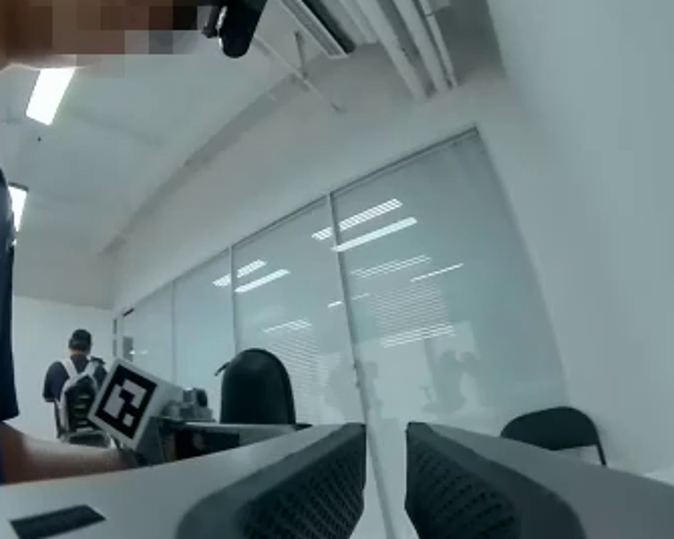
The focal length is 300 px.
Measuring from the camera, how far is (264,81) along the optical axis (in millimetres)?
2358

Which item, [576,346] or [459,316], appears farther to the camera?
[459,316]

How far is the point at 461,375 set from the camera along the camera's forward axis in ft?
4.707

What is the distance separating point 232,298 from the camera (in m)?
2.618

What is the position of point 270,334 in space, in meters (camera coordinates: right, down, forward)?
(-0.506, 0.489, 2.278)

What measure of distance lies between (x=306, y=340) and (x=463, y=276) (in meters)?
1.130

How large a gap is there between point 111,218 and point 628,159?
16.062 feet

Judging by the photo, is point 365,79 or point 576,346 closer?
point 576,346

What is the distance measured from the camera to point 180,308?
3119mm

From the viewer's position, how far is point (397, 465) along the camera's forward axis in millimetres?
1523

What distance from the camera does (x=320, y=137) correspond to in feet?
7.777

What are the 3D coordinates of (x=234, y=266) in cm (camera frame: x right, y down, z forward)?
(-91.0, -2.7, 268.5)

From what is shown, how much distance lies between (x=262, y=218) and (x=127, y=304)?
111.56 inches

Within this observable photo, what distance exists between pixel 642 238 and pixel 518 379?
948 mm

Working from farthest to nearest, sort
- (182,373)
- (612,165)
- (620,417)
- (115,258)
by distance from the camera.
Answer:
(115,258)
(182,373)
(620,417)
(612,165)

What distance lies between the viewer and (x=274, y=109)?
2.833 m

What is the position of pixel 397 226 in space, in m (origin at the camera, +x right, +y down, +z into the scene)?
(0.368, -0.270, 1.836)

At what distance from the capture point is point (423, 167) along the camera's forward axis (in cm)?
181.2

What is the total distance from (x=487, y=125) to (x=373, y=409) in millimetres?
1844

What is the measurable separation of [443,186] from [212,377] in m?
2.454

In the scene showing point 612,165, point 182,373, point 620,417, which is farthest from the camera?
point 182,373

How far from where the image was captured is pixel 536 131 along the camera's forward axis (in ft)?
4.584
